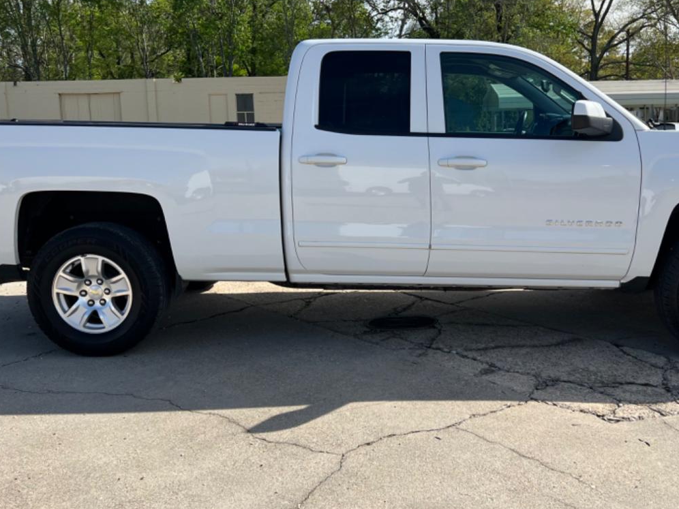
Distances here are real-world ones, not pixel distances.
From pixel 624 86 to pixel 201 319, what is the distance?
30070 millimetres

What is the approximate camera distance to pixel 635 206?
4589 millimetres

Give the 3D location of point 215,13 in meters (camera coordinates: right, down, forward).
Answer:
(-5.47, -10.71, 32.23)

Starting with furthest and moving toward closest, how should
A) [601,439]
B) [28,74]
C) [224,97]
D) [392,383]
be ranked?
[28,74]
[224,97]
[392,383]
[601,439]

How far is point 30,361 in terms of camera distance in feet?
16.8

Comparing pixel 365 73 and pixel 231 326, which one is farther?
pixel 231 326

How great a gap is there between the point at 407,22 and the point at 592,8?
58.0 ft

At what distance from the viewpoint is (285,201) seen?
480cm

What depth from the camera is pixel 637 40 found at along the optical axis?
4655 centimetres

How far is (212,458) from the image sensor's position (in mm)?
3576

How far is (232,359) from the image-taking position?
5048 mm

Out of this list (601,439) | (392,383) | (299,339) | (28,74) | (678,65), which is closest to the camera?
(601,439)

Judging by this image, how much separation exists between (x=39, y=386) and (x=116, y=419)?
2.75 ft

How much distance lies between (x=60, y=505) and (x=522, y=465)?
205 centimetres

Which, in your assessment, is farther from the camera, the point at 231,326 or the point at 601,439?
the point at 231,326

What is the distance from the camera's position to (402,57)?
4850 mm

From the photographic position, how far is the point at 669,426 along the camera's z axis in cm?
378

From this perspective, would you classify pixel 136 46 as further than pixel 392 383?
Yes

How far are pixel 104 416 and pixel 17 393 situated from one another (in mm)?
756

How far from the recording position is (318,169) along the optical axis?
474cm

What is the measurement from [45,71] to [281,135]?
1436 inches

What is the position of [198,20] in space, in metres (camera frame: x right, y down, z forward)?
(-6.30, -10.49, 32.54)

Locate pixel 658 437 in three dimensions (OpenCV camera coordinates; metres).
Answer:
(1.63, 0.94, 3.65)
